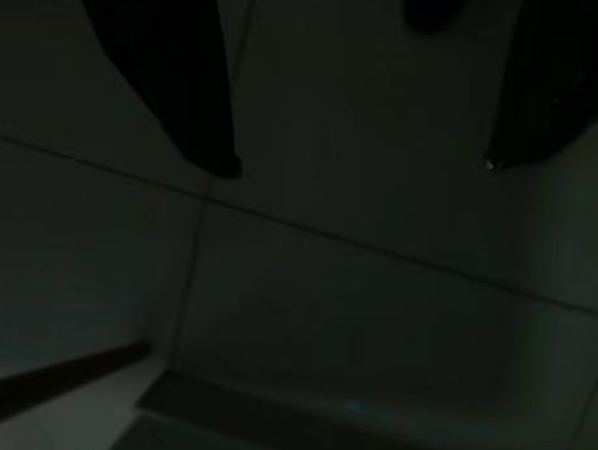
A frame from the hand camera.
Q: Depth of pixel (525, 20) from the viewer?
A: Approx. 92 millimeters.
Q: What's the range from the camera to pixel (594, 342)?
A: Approx. 669 millimeters.
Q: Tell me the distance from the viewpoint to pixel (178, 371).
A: Approx. 791 millimeters.
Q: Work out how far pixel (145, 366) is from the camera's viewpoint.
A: Approx. 800 millimeters.
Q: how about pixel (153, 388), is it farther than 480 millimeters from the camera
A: Yes.
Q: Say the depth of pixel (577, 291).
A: Approx. 657 millimeters.
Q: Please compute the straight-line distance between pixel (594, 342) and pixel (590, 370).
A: Approx. 43 millimeters.
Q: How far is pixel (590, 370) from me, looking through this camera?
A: Approx. 680 millimeters.
